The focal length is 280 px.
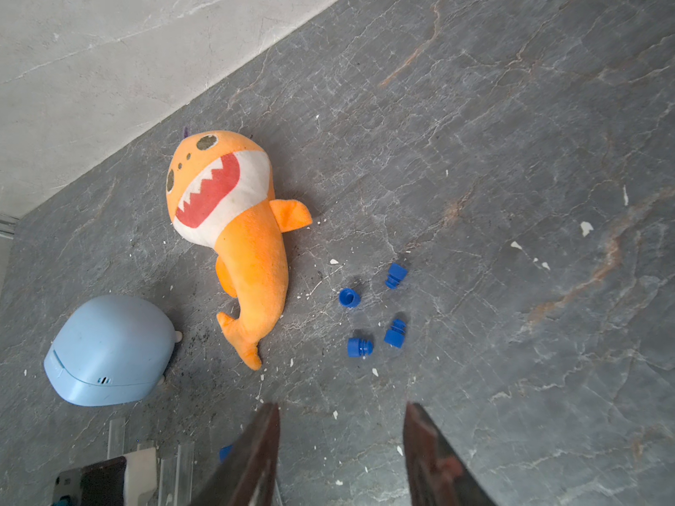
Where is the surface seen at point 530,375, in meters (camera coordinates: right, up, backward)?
(0.141, -0.083, -0.203)

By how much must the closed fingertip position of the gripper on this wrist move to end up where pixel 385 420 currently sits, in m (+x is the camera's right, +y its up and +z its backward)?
(0.038, -0.079, -0.140)

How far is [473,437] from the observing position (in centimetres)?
20.7

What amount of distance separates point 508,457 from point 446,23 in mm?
387

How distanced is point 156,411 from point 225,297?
5.81 inches

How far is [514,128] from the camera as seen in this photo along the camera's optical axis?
0.25 meters

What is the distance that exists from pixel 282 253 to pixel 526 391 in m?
0.23

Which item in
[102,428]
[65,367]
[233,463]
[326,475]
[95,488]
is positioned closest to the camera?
[233,463]

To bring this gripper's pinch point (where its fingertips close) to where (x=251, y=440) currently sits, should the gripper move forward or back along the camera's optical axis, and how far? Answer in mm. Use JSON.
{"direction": "back", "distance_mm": 24}

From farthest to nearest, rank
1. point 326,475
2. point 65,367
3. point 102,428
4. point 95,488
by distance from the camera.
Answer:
point 102,428 > point 65,367 > point 326,475 > point 95,488

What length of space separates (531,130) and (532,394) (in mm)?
203

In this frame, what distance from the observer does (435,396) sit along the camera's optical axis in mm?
224

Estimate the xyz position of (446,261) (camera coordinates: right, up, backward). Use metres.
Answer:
(0.096, -0.007, -0.247)

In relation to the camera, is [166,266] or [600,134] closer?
[600,134]

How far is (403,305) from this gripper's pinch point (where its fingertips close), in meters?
0.17

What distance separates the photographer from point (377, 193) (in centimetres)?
29.1

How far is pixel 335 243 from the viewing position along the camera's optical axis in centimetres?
29.6

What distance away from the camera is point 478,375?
216 millimetres

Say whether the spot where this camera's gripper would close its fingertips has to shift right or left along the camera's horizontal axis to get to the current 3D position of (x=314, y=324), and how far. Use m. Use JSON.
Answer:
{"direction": "left", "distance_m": 0.026}

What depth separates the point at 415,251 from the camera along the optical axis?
0.852 feet

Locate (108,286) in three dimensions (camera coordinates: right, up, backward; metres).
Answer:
(-0.348, -0.048, -0.439)

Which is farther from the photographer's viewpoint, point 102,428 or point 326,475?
point 102,428

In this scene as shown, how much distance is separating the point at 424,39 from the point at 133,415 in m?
0.54

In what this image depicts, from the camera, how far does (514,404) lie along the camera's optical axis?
0.663ft

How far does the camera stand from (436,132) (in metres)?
0.28

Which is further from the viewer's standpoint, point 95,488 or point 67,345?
point 67,345

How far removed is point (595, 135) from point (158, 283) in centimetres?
50.0
